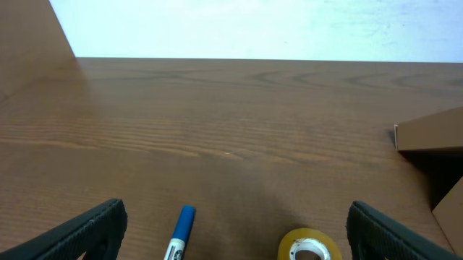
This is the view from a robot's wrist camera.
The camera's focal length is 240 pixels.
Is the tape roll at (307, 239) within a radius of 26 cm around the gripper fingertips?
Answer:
yes
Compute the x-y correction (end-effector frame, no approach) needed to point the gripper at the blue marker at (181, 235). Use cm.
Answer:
left 5.1 and down 12.3
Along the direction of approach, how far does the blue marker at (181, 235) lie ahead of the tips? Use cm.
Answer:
9.2
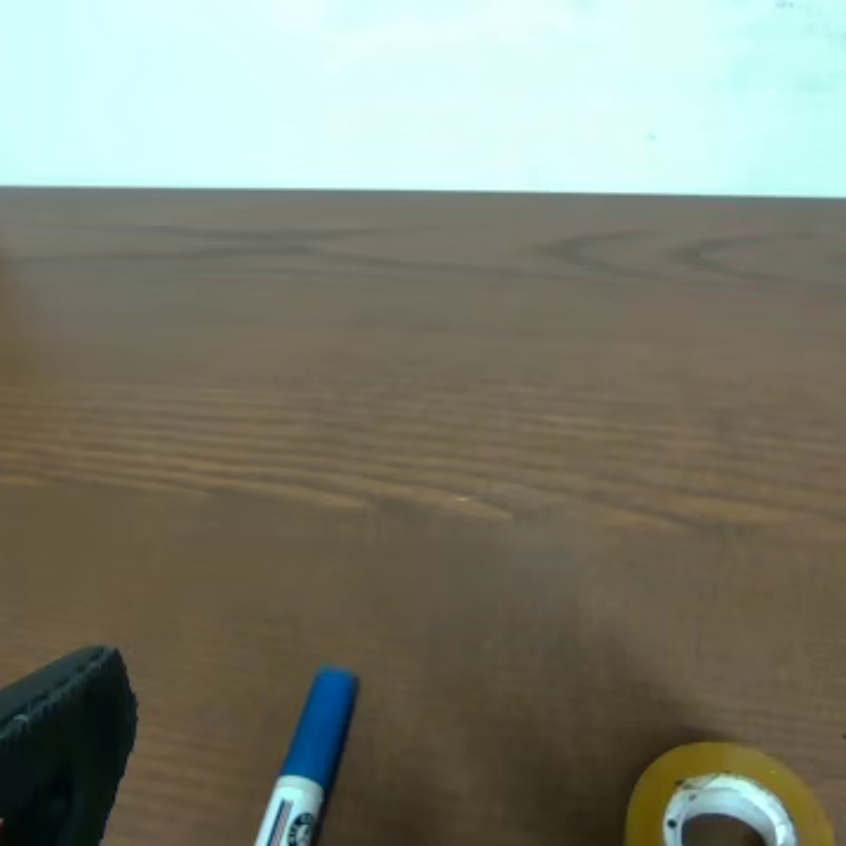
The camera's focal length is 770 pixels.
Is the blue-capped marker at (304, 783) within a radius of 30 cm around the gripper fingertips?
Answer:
yes
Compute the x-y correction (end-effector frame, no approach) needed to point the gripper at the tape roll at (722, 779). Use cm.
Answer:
right 7.0 and down 11.6
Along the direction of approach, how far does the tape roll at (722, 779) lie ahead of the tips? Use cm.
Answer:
8.1
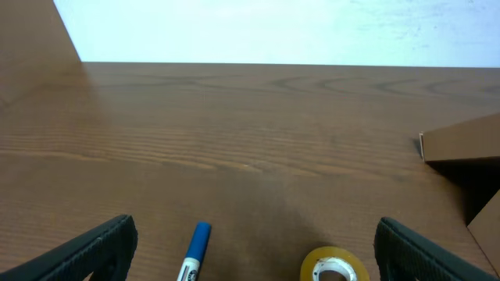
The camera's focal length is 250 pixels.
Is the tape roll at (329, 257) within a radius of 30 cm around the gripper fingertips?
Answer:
yes
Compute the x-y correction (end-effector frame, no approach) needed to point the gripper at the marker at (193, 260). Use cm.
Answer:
left 5.2 and down 12.3
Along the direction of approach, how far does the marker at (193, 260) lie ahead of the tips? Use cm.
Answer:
8.5
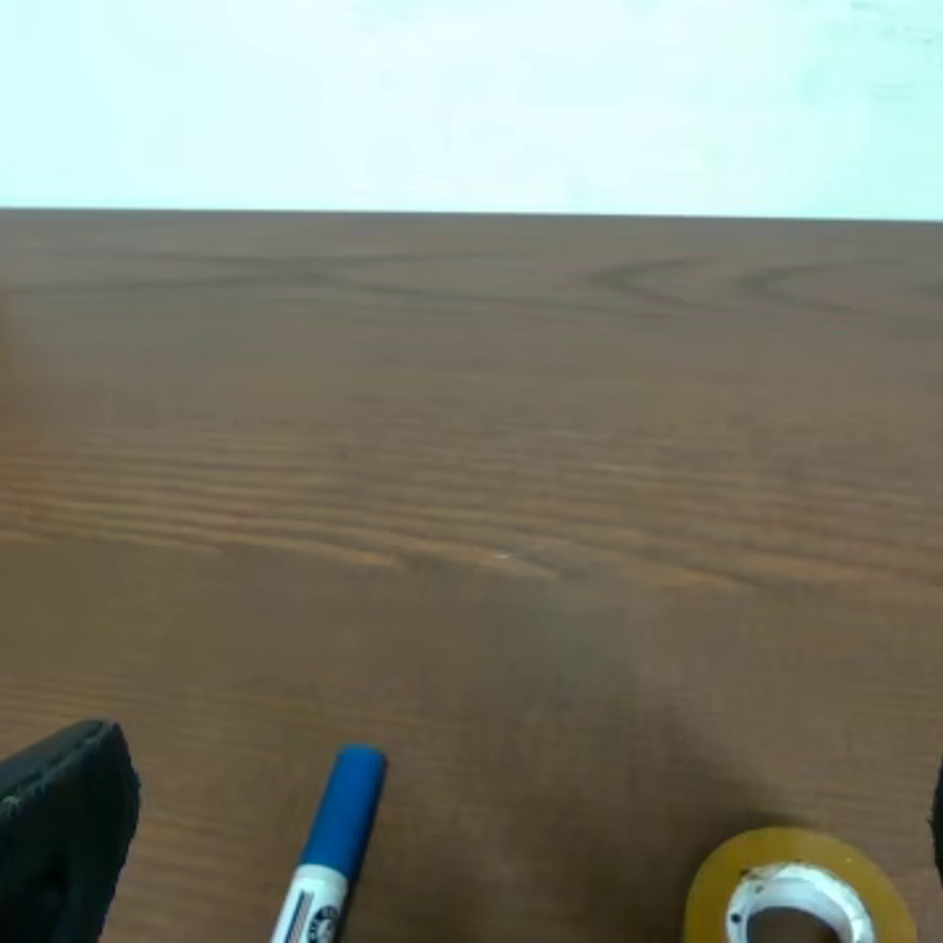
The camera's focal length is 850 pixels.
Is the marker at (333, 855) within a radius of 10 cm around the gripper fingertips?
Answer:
no
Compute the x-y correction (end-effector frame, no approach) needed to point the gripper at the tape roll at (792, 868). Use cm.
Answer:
right 7.0 and down 11.6
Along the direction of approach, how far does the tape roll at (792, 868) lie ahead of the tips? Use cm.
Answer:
8.1
